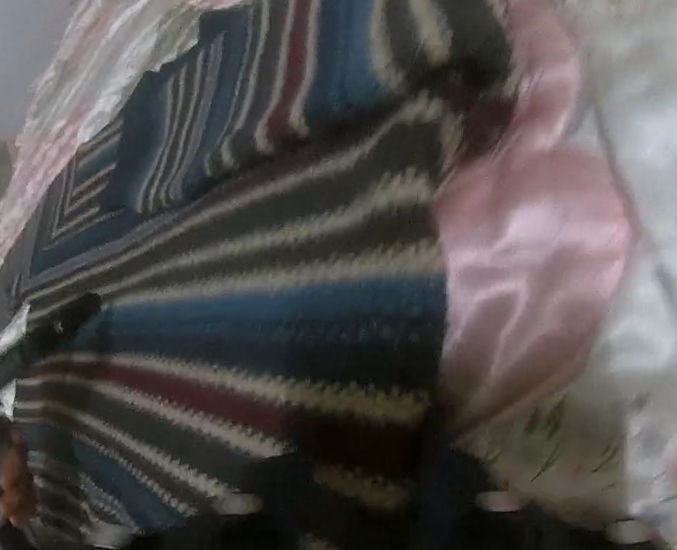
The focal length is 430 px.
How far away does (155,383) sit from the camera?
0.20m

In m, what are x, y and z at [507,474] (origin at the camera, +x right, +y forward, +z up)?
(0.039, 0.086, -0.046)

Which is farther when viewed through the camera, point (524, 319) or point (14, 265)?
point (14, 265)

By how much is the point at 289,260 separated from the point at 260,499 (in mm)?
87

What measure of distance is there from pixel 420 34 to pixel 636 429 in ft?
0.41

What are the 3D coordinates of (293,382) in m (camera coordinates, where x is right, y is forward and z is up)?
(-0.015, 0.135, -0.034)

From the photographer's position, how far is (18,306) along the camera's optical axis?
0.48 m

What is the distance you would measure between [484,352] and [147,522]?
0.625ft

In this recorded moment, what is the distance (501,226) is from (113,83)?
0.55m

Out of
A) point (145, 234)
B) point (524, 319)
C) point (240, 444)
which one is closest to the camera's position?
point (524, 319)

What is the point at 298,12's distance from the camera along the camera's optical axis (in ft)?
0.68

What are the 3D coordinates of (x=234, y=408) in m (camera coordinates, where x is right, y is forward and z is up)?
(-0.040, 0.153, -0.049)

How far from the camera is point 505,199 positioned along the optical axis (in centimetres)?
10.6

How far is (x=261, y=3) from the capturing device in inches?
9.86

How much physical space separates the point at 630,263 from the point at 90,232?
16.25 inches

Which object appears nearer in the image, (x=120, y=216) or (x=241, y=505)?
(x=241, y=505)

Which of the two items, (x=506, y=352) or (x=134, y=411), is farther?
(x=134, y=411)

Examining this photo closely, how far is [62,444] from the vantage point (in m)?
0.28

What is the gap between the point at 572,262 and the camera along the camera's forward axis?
9.1 centimetres

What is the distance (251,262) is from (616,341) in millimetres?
131

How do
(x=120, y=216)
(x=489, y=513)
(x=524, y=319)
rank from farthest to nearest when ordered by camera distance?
(x=120, y=216) → (x=524, y=319) → (x=489, y=513)

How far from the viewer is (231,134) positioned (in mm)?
213

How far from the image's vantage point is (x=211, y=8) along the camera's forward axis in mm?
350
